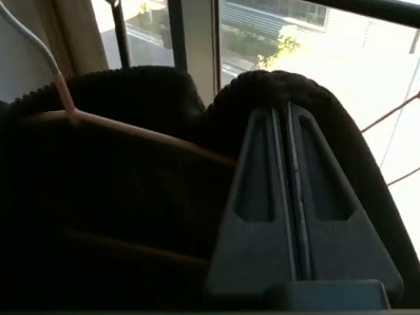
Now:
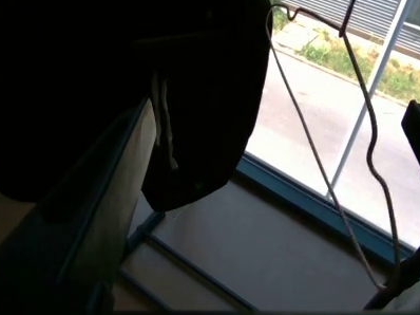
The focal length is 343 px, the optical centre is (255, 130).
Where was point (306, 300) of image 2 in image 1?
out of view
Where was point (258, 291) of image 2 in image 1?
out of view
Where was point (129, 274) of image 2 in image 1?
out of view
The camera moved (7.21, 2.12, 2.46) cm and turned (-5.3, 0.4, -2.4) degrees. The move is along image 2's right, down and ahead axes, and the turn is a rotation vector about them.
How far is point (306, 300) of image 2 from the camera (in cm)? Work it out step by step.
Same point in image 1: out of view, so can't triangulate
Depth ≈ 108.5 cm
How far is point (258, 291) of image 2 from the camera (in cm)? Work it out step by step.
Same point in image 1: out of view, so can't triangulate
Depth ≈ 109.6 cm
